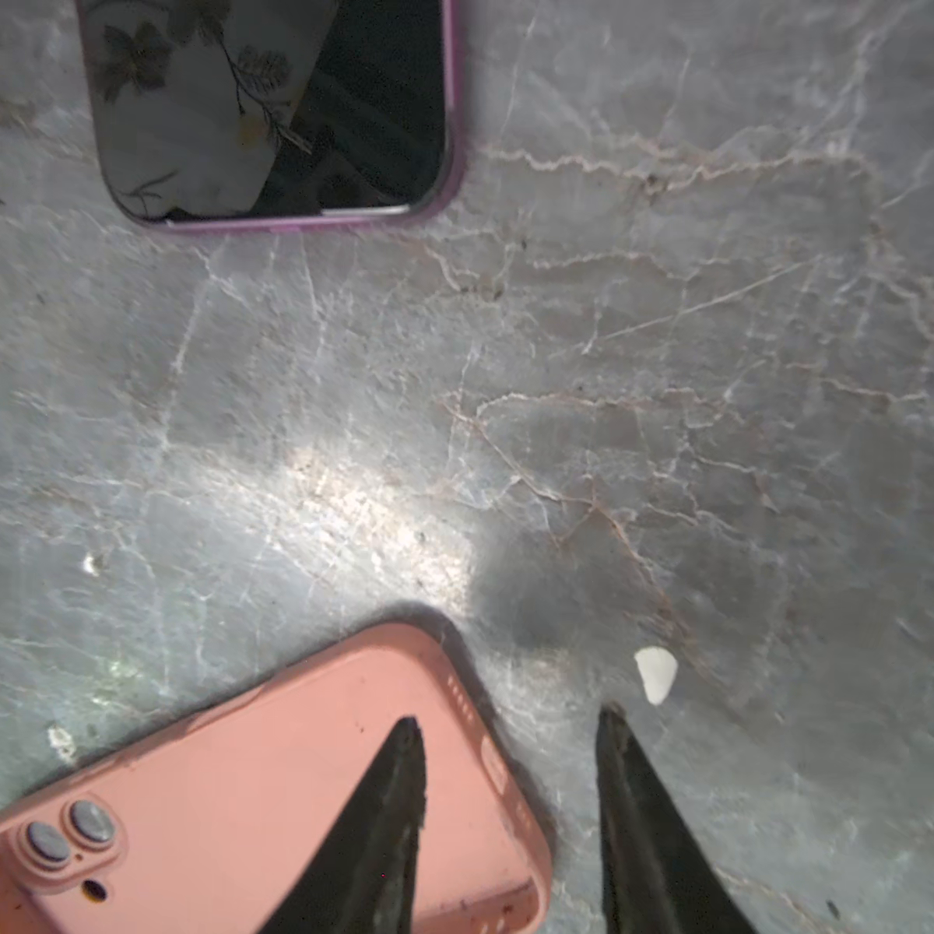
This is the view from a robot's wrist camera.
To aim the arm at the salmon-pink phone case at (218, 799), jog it 7.2 centimetres to the left and 4.9 centimetres down.
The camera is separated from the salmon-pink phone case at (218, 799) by 13.5 centimetres.
